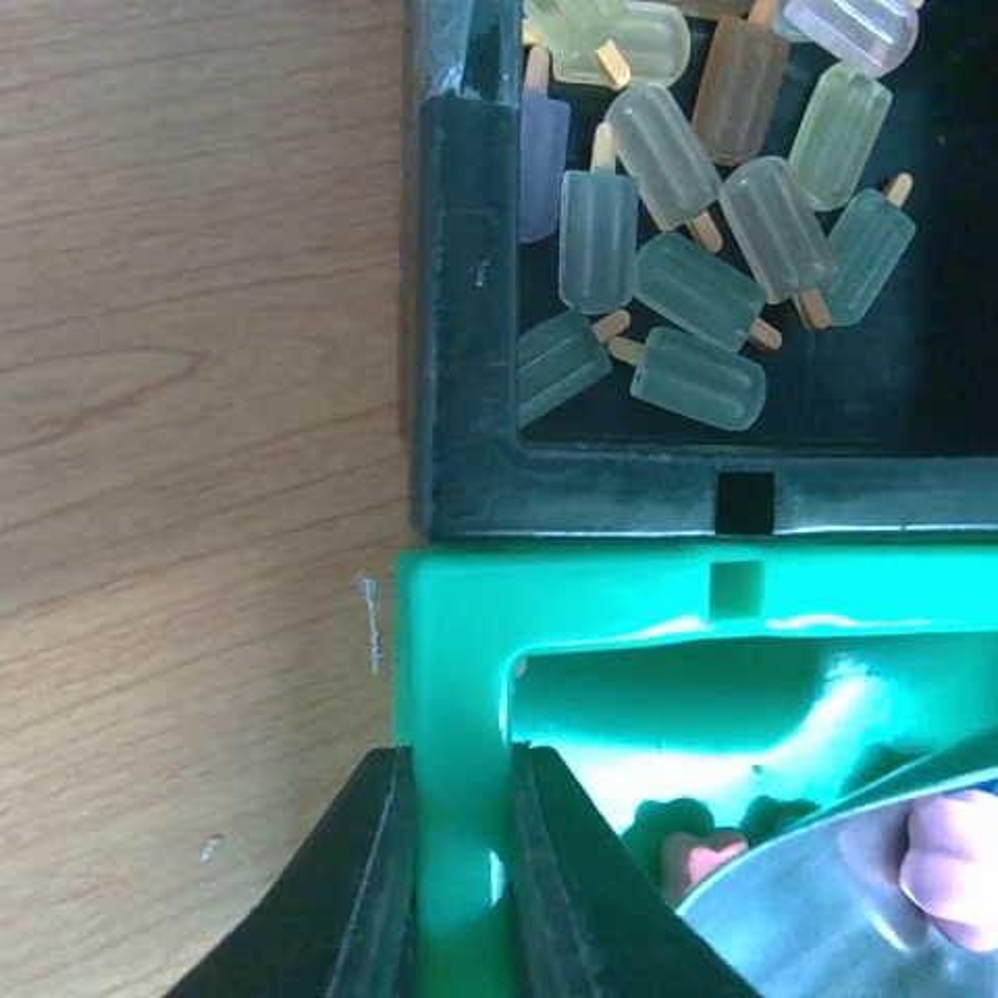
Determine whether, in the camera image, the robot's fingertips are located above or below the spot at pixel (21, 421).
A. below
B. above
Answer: A
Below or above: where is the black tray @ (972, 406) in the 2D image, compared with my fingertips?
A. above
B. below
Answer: A
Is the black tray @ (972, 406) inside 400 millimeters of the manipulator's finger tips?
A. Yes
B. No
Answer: A
